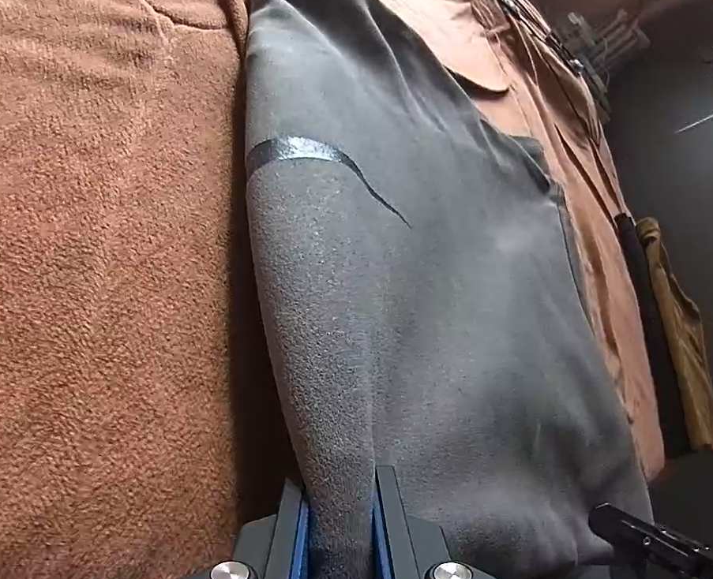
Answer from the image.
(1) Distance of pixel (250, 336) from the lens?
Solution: 157 mm
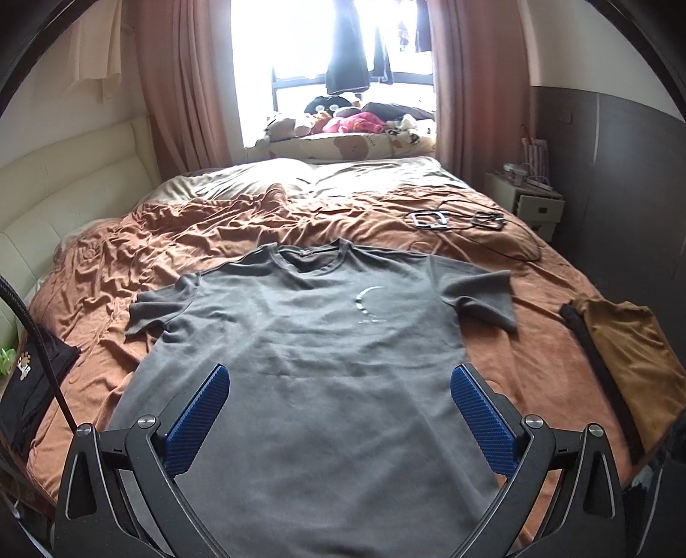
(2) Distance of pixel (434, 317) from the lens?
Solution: 397 mm
